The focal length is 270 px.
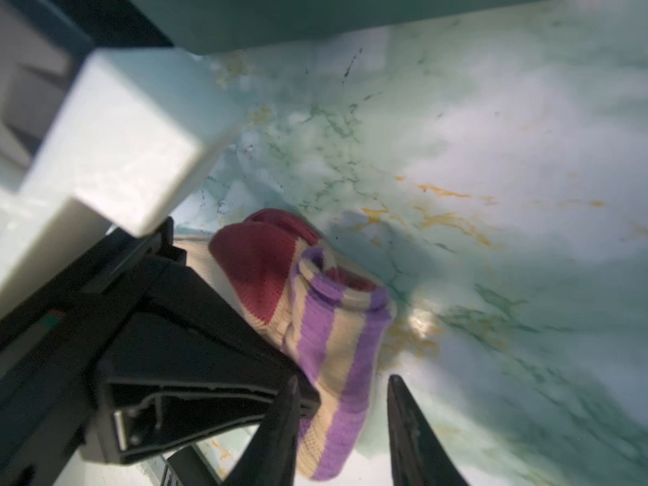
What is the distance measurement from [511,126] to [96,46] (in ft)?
0.35

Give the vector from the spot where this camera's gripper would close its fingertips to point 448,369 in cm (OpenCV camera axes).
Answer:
(4.4, -0.2, 0.9)

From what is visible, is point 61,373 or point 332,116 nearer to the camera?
point 61,373

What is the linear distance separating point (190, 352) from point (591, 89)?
14.5 cm

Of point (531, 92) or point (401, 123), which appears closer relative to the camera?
point (531, 92)

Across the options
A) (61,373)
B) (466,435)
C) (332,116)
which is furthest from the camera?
(332,116)

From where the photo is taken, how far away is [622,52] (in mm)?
68

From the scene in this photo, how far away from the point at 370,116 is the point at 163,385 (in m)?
0.12

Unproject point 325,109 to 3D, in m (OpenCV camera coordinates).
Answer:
(0.001, -0.059, 0.126)

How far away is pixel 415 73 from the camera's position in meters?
0.10

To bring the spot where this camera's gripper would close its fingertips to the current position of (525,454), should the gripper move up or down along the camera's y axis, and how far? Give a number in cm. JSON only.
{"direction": "down", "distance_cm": 2.1}

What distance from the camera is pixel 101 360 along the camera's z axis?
0.08m

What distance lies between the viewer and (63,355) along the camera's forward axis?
78mm

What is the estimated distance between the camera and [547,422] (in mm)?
87

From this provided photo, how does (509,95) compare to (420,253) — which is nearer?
(509,95)

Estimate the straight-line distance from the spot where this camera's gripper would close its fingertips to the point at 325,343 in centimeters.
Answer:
1.5

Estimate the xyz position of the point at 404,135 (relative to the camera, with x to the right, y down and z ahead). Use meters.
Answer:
(0.032, -0.040, 0.106)

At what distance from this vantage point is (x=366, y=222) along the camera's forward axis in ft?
0.39

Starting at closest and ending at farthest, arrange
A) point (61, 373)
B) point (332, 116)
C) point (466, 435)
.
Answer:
point (61, 373)
point (466, 435)
point (332, 116)

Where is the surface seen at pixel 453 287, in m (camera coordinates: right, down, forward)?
(0.049, 0.016, 0.100)

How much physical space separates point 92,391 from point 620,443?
0.16 meters

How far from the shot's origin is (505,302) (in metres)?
0.09

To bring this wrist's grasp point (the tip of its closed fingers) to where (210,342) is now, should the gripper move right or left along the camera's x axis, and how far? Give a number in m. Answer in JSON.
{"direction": "left", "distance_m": 0.045}

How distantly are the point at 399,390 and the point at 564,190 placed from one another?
7.6cm

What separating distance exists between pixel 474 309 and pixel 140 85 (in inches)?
4.37

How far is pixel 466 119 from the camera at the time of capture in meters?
0.09

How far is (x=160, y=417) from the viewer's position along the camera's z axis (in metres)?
0.11
